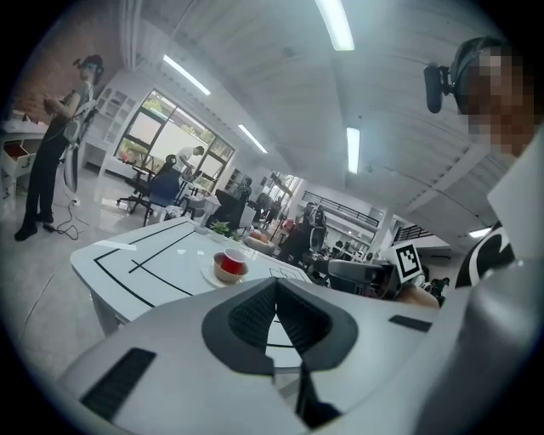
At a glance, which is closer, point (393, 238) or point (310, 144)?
point (310, 144)

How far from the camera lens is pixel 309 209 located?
90.79 inches

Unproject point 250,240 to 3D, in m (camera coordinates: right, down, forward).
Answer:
(-0.557, 0.536, 2.952)

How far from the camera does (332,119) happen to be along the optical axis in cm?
175.1

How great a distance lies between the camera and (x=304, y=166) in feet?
12.812

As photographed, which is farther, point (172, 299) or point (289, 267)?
point (289, 267)

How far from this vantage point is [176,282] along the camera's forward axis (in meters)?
0.243

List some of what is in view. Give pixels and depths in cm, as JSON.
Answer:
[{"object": "cup", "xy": [233, 262], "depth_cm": 35.7}]

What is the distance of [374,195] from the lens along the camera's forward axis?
3.099 meters

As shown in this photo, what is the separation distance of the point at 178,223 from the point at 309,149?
329.1 cm

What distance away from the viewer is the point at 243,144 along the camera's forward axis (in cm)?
452.2

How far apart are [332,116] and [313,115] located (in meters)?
0.372

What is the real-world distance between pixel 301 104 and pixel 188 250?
260.6 cm

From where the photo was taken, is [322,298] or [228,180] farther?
[228,180]

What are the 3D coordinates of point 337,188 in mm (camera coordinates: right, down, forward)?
(2021, -936, 3843)

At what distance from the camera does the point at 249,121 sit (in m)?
2.970

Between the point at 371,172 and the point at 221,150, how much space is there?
15.888 feet

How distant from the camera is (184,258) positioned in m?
0.342
